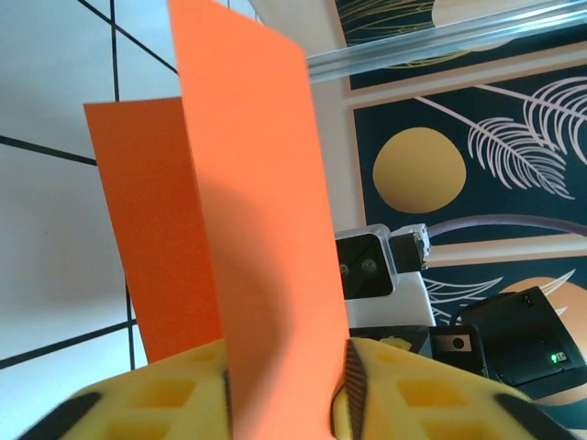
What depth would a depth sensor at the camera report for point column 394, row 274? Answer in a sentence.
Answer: I'd estimate 22.3 centimetres.
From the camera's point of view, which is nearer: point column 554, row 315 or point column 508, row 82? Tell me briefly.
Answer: Point column 554, row 315, I think.
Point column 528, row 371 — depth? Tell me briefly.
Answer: Roughly 23.6 centimetres from the viewpoint.
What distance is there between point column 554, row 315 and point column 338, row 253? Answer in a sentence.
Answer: I get 14.9 centimetres.
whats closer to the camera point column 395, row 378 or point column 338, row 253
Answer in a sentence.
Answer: Point column 395, row 378 is closer.
